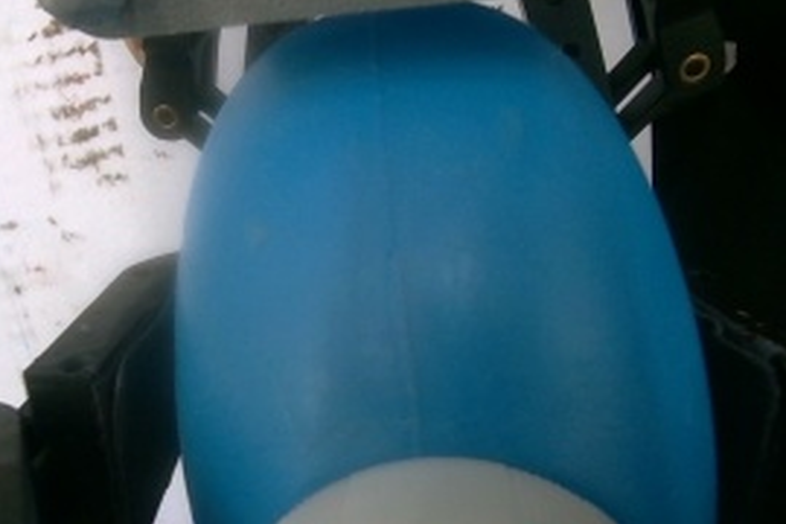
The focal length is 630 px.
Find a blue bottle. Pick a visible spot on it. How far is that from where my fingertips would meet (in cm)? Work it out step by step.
Where the fingertips would meet: pixel (403, 313), depth ≈ 11.4 cm
Blue bottle: pixel (432, 301), depth ≈ 6.2 cm
Ahead = object depth − fingertip depth = 6.2 − 11.4 = -5.2 cm
Right of the fingertips ≈ -0.2 cm
Down from the fingertips ≈ -0.5 cm
Distance = √(ahead² + right² + down²) = √((-5.2)² + (-0.2)² + (-0.5)²) = 5.2 cm
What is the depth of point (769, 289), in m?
0.38
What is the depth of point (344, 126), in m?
0.07
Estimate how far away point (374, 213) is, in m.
0.06
